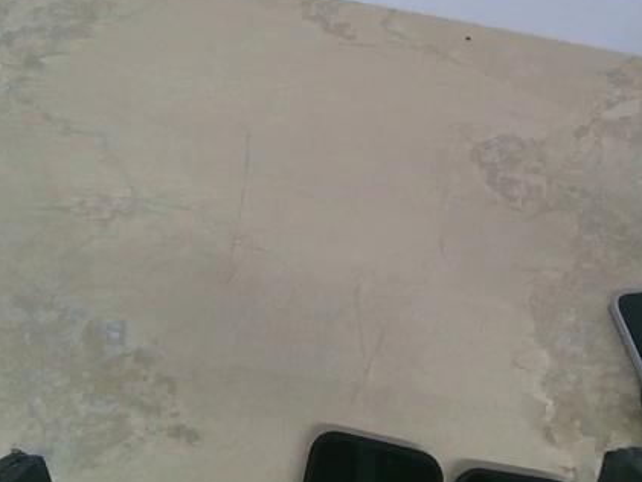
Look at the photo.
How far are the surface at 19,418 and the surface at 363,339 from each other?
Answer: 20.4 cm
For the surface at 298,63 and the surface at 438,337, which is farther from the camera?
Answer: the surface at 298,63
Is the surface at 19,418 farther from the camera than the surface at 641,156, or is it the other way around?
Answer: the surface at 641,156
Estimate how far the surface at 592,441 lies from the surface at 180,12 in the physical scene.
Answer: 47.1 cm
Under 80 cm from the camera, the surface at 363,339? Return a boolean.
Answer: true
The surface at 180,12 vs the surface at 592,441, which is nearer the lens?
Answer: the surface at 592,441
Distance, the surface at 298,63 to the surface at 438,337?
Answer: 27.1 cm
